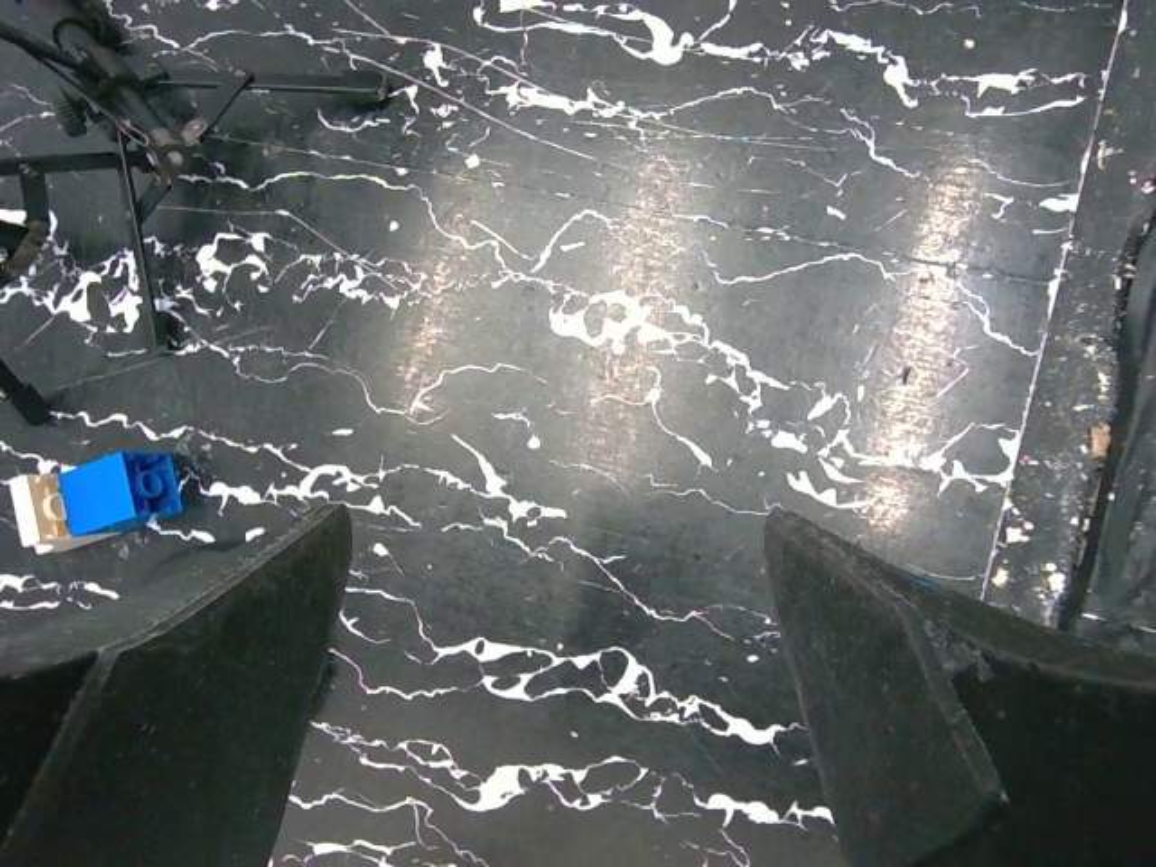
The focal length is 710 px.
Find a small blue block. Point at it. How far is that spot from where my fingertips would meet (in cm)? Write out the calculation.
Where the fingertips would meet: pixel (555, 525), depth: about 14.9 cm
Small blue block: pixel (111, 495), depth: about 33.0 cm
Ahead = object depth - fingertip depth = 33.0 - 14.9 = 18.1 cm
Right of the fingertips: about -21.2 cm
Down from the fingertips: about 0.8 cm
Total distance = sqrt(ahead^2 + right^2 + down^2) = sqrt(18.1^2 + (-21.2)^2 + 0.8^2) = 27.9 cm
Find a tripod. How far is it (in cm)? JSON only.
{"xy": [105, 91], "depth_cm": 34.2}
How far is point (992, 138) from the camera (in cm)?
28.9
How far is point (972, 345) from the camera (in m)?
0.288
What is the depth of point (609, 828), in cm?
31.0
